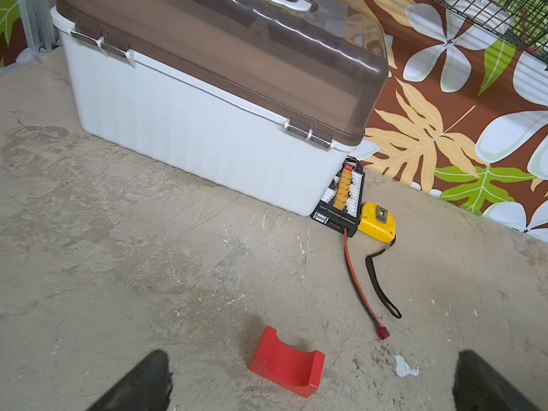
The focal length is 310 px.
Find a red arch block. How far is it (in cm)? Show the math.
Position in the image: (287, 368)
Opposite edges: (257, 347), (320, 378)
Apparent size = √((320 - 257)² + (378 - 347)²) = 70 px
Physical size ≈ 6.1 cm
Depth = focal length × physical size / apparent size = 310 × 6.1 / 70 = 27.0 cm
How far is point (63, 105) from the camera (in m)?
0.40
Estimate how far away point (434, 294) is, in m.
0.43
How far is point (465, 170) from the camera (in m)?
0.61
